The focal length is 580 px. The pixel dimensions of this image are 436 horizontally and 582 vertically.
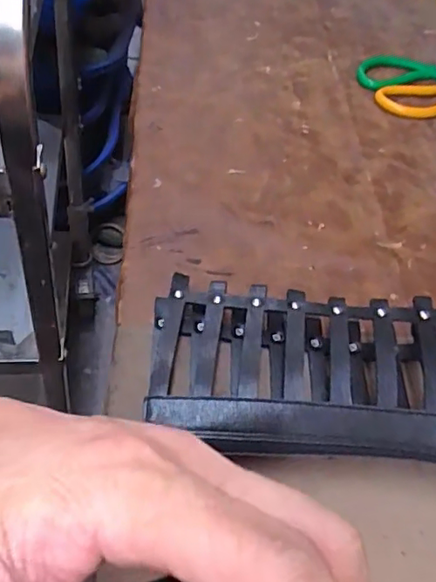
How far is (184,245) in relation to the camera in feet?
1.475

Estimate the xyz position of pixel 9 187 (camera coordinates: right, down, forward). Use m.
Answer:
(-0.160, -0.080, 0.433)

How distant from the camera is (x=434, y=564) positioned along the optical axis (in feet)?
1.109

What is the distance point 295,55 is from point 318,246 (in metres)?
0.281

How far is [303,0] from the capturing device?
0.719 metres

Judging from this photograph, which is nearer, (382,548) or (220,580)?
(220,580)

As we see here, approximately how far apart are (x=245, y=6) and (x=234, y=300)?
1.531 ft

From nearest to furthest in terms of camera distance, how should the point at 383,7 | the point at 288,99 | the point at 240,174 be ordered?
the point at 240,174
the point at 288,99
the point at 383,7

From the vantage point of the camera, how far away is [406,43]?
2.220 ft

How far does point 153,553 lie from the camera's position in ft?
0.399

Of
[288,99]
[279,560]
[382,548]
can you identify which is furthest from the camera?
[288,99]

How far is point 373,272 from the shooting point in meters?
0.459

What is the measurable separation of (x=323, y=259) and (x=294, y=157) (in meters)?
0.121

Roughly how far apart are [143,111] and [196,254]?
0.179 meters

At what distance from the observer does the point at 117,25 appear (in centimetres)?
98.1

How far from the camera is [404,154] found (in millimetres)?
554

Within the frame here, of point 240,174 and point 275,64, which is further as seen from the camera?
point 275,64

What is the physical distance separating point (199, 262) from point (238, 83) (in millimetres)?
242

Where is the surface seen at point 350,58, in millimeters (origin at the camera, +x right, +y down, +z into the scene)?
(148, -262, 638)

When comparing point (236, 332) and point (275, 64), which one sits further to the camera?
point (275, 64)

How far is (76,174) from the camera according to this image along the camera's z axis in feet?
3.467

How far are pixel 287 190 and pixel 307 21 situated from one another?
299 mm

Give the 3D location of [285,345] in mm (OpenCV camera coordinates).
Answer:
(45, 36, 402)
